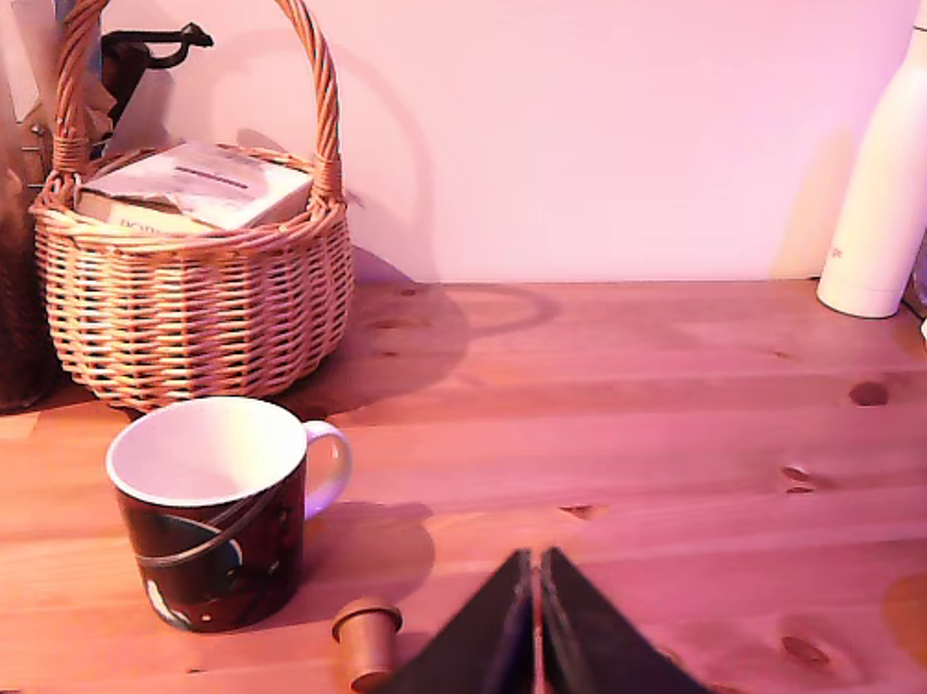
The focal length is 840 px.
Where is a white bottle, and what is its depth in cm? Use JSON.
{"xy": [896, 163], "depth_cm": 63.4}
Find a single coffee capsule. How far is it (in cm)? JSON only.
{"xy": [366, 643], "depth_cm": 35.6}
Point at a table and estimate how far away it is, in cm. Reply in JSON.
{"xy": [680, 419], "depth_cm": 54.5}
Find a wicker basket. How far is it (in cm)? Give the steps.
Pixel: (196, 290)
Edges: (47, 185), (339, 159)
Size in the image = √((339 − 47)² + (185 − 159)²) = 293 px
True size ≈ 15.7 cm
Distance = focal length × true size / size in the image = 840 × 15.7 / 293 = 45.0 cm
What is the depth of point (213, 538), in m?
0.34
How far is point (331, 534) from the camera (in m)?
0.43
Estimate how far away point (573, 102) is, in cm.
64.0
